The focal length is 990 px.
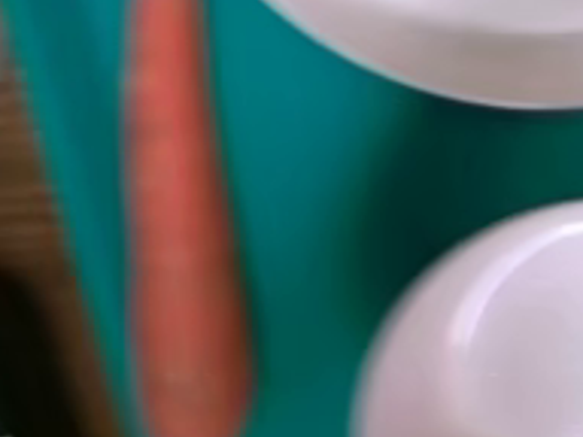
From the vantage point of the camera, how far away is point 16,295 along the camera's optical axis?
0.979 ft

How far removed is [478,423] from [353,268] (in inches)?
2.07

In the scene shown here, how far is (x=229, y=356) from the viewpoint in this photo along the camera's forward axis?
0.258 m

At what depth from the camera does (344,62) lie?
0.253m

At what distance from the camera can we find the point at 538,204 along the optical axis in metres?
0.248

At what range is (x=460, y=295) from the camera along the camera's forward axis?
23.6 centimetres

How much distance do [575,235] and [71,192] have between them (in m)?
0.126

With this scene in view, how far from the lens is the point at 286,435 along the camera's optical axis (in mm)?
285

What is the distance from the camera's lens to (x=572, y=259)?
242 millimetres

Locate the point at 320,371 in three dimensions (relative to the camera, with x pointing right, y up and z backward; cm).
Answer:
(0.9, -4.2, -27.7)

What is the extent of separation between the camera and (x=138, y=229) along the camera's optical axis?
263mm

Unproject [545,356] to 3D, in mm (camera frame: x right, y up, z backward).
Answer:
(66, -36, -253)

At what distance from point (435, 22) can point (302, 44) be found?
3.9 centimetres

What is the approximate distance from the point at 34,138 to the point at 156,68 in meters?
0.049

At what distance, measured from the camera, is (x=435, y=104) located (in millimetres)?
249

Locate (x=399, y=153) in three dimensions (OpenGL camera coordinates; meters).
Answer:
(0.028, 0.017, -0.255)
